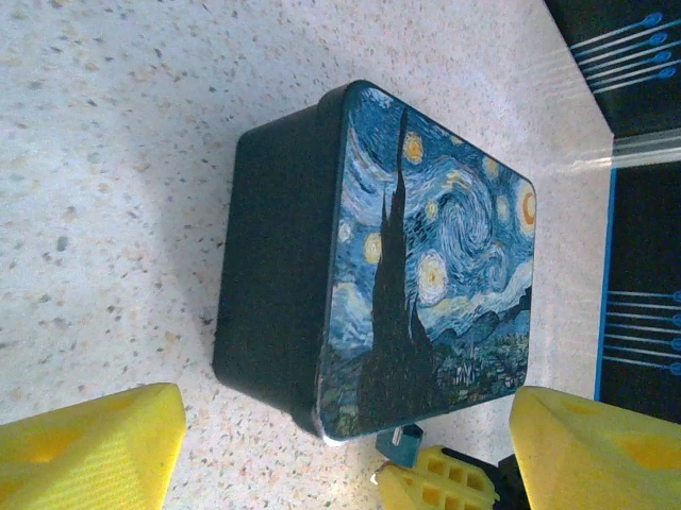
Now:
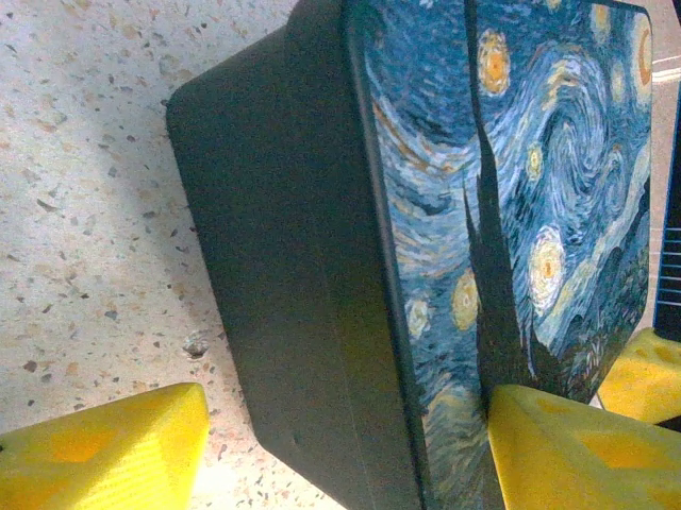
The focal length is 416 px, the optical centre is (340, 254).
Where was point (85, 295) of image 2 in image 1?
[145, 271]
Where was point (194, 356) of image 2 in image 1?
[204, 322]
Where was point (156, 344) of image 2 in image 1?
[182, 310]
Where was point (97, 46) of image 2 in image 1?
[171, 127]
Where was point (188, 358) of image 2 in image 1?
[201, 323]
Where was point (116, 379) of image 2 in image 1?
[156, 328]
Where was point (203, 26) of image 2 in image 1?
[231, 117]
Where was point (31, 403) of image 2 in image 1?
[107, 331]
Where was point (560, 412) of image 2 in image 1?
on the gripper
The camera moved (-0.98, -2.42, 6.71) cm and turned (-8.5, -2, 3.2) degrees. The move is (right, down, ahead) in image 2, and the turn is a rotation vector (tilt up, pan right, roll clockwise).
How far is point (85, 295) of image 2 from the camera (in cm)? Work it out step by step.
Same point in image 1: (145, 271)
Lens distortion: small
Corrected for the turn = (145, 271) rotated by (8.5, 2, -3.2) degrees = (161, 220)
Parallax in x = 161 - 85 = 76 px
Pixels from centre = 161 - 340 = -179 px
Depth = (focal length * move right - pixels from centre * move ahead) / parallax = (416 * (-0.98) - (-179) * 6.71) / 76 = (-407.68 - (-1201.09)) / 76 = 793.41 / 76 = 10.4 cm
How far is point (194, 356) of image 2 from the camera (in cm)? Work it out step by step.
Same point in image 1: (204, 322)
Lens distortion: small
Corrected for the turn = (204, 322) rotated by (8.5, 2, -3.2) degrees = (224, 266)
Parallax in y = 266 - 356 = -90 px
Pixels from centre = 266 - 254 = 12 px
Depth = (focal length * move down - pixels from centre * move ahead) / parallax = (416 * (-2.42) - 12 * 6.71) / (-90) = (-1006.72 - 80.52) / (-90) = -1087.24 / (-90) = 12.1 cm
